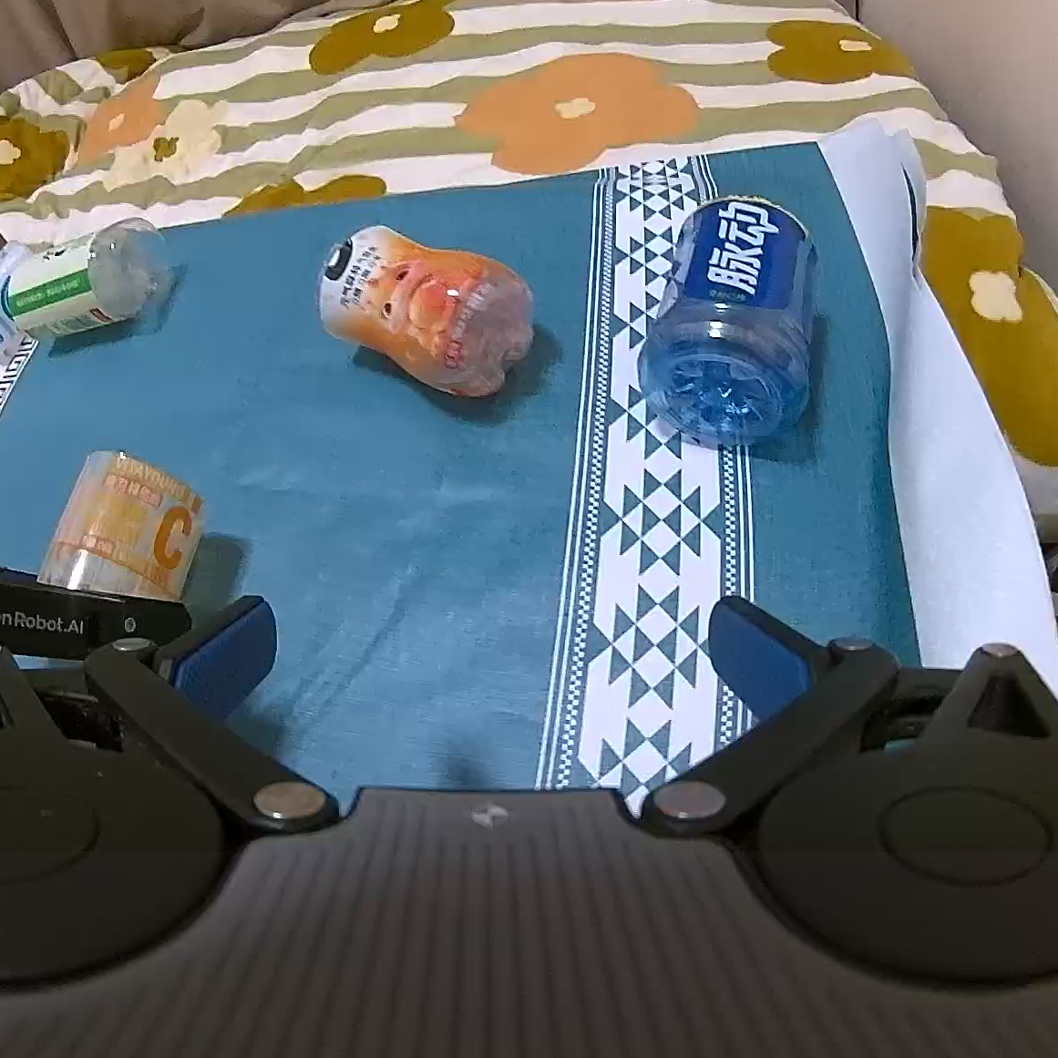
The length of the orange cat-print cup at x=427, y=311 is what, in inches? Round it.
Looks like 4 in.

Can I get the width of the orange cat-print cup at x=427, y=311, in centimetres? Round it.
About 5 cm, judging by the image.

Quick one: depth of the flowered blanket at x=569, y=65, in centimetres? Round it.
The flowered blanket at x=569, y=65 sits about 80 cm away.

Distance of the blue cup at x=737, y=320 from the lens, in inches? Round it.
The camera is 9 in from the blue cup at x=737, y=320.

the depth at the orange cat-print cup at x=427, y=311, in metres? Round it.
Somewhere near 0.26 m.

